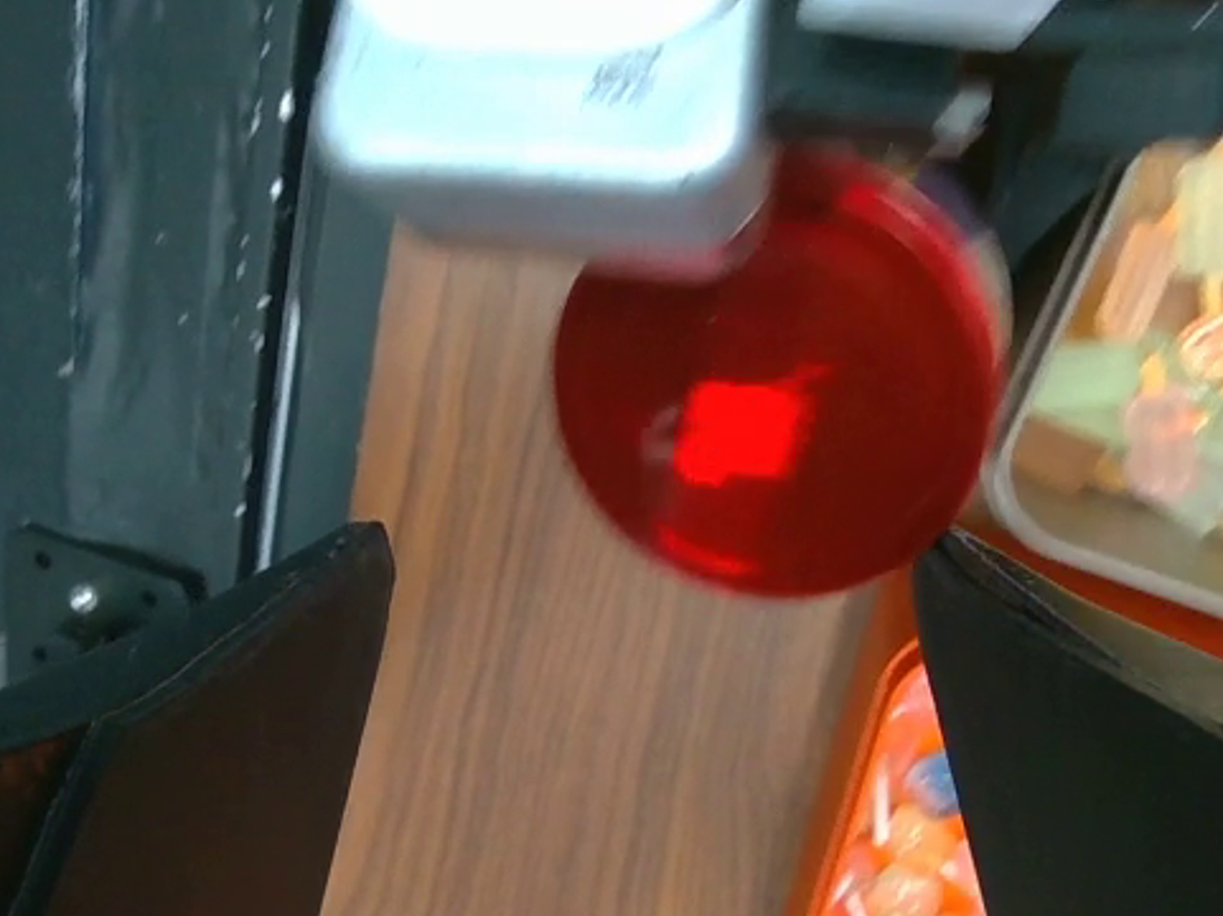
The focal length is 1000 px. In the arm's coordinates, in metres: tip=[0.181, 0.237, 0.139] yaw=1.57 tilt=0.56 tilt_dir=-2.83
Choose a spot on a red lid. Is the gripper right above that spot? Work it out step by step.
Red lid: at (776, 421)
Spot straight below the gripper: (644, 543)
Error right in the picture: about 0.020 m
Error up in the picture: about 0.022 m
Picture right, in the arm's axes = (cos(yaw), sin(yaw)) = (cos(1.57), sin(1.57)) = (0.001, 1.000)
Picture up, in the arm's axes = (-sin(yaw), cos(yaw)) = (-1.000, 0.001)
Move = error right * picture right + error up * picture up = 0.020 * (0.001, 1.000) + 0.022 * (-1.000, 0.001) = (-0.022, 0.020) m
New position = tip + move = (0.181, 0.237) + (-0.022, 0.020) = (0.159, 0.257) m
Length of the move = sqrt((-0.022)^2 + 0.020^2) = 0.030 m
Lined up (within 0.02 m)? 0.030 >= 0.02, so no
